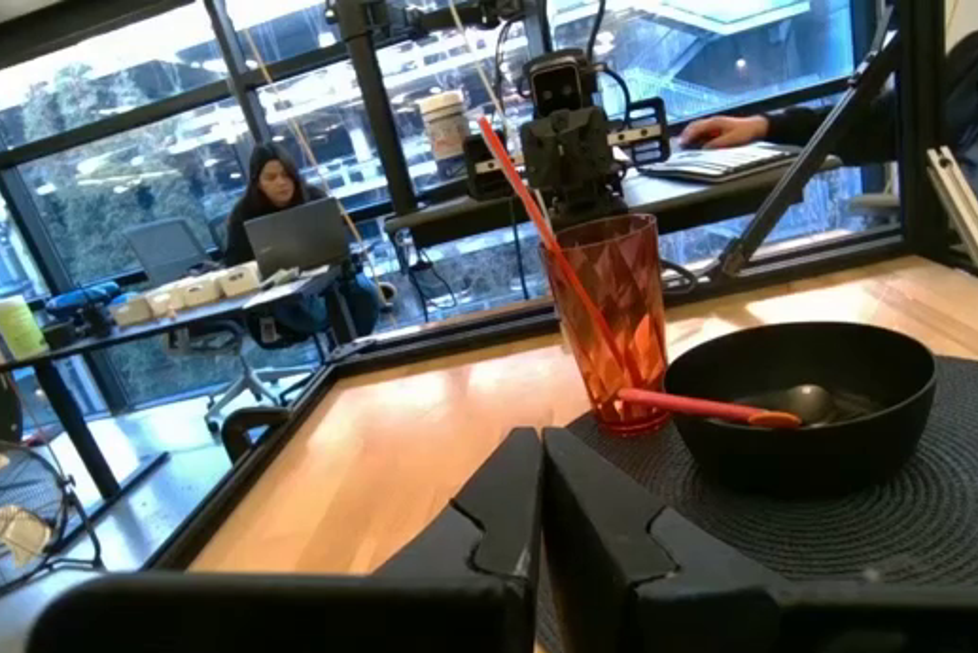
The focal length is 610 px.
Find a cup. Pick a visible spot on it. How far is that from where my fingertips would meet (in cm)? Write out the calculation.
Where the fingertips would meet: at (539, 453), depth ≈ 11.0 cm
Cup: at (610, 247), depth ≈ 43.5 cm
Ahead = object depth − fingertip depth = 43.5 − 11.0 = 32.5 cm
Right of the fingertips ≈ 8.1 cm
Down from the fingertips ≈ -9.0 cm
Straight-line distance = √(ahead² + right² + down²) = √(32.5² + 8.1² + (-9.0)²) = 34.7 cm
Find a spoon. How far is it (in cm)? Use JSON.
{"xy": [761, 417], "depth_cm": 36.4}
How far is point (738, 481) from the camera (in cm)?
37.4
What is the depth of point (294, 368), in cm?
328.1
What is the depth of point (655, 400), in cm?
37.0
